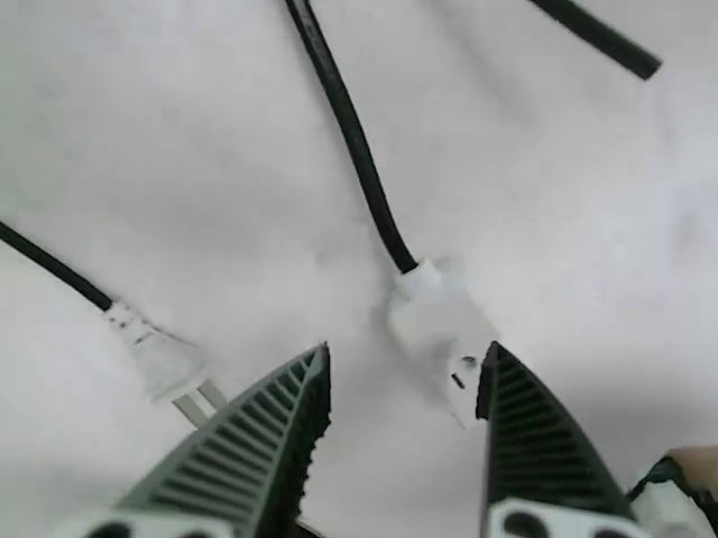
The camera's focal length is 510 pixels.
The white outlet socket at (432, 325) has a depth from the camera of 7 in.
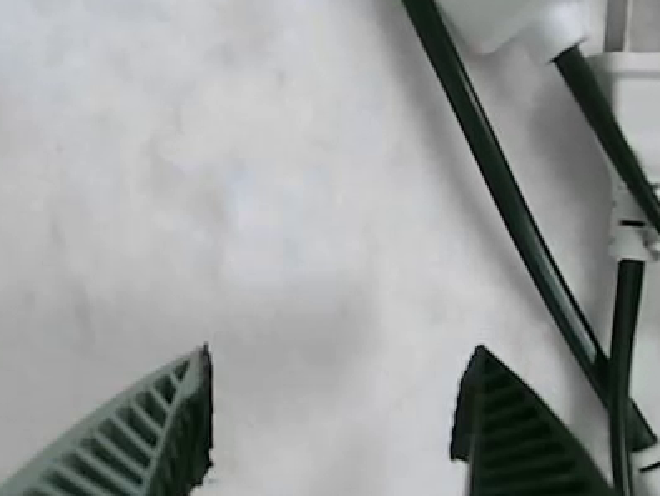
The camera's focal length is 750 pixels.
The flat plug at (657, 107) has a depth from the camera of 5 in.
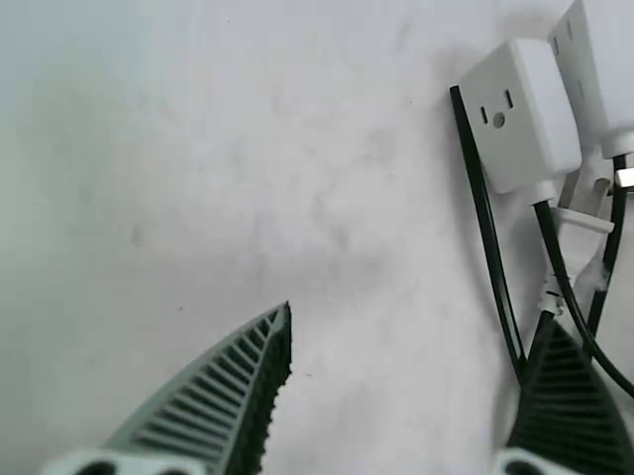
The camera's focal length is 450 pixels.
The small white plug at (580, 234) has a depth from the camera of 6 in.
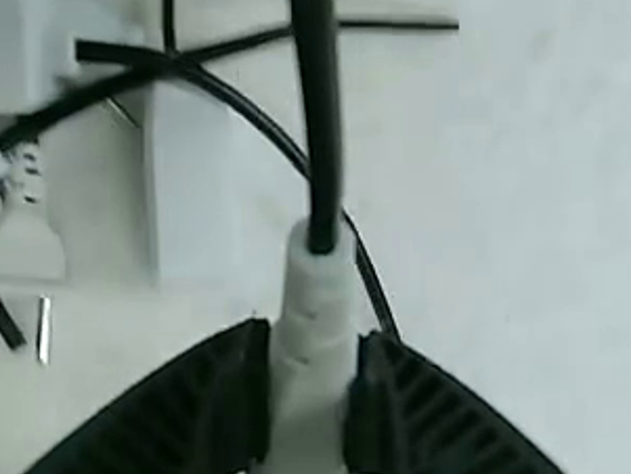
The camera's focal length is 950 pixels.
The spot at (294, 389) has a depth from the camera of 5 in.
